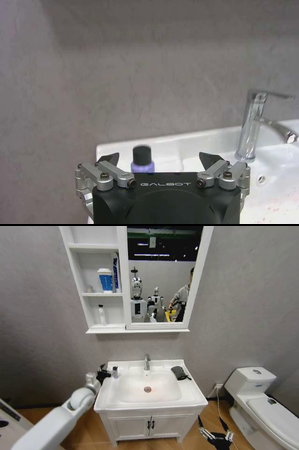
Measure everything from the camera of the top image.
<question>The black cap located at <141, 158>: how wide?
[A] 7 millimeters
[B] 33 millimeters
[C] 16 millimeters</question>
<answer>[B]</answer>
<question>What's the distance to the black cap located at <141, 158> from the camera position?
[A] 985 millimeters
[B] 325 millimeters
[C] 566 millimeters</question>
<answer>[B]</answer>
